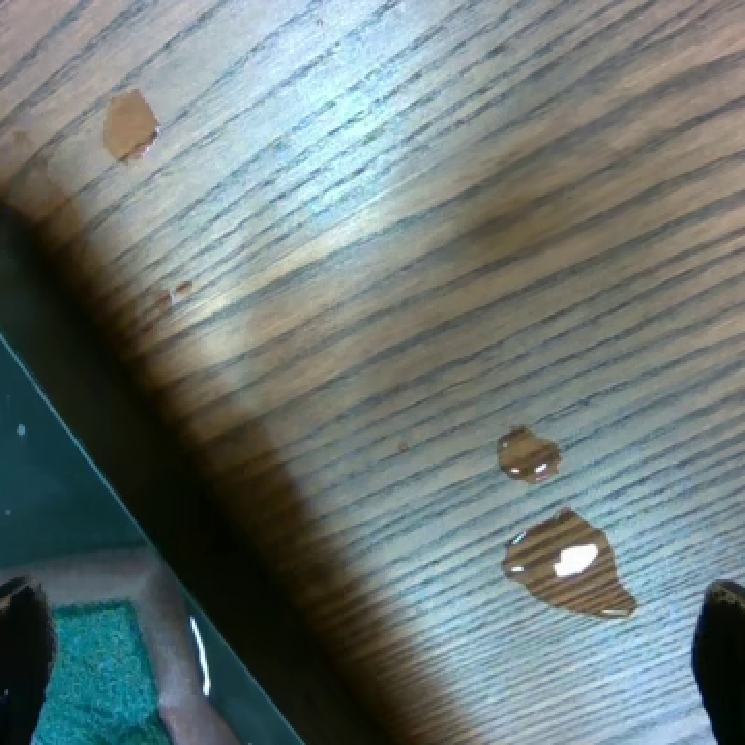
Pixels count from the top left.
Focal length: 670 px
<question>What 3D move, in the hand's own frame, puts the fingertips on the sponge at [96, 675] (cm)? Round it. Digits only. Use signs: + is right and up and forward.</question>
<answer>-7, -7, 5</answer>
